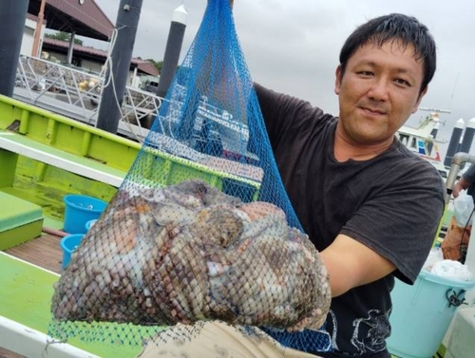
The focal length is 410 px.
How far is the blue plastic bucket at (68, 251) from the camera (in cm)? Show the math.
Opposite edges: (82, 233), (62, 268)
Actual size ≈ 33.7 cm
Size in pixels = √((82 - 62)² + (268 - 233)²) = 40 px
Distance from the camera = focal length · actual size / size in pixels = 410 · 33.7 / 40 = 345.4 cm
